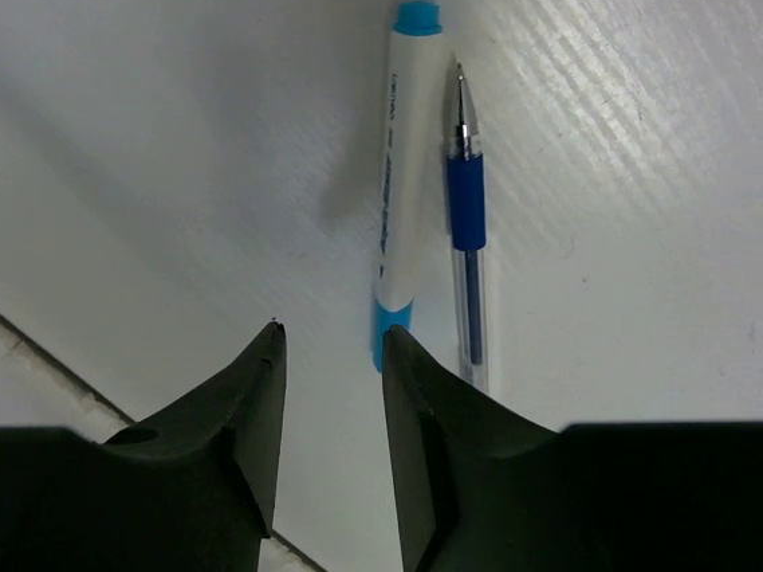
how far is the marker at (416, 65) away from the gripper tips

7.6 centimeters.

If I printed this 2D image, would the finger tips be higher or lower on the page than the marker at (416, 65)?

Lower.

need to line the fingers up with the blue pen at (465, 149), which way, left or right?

Right.

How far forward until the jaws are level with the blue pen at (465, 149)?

3.9 centimeters.

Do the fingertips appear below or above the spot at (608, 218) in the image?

Below.

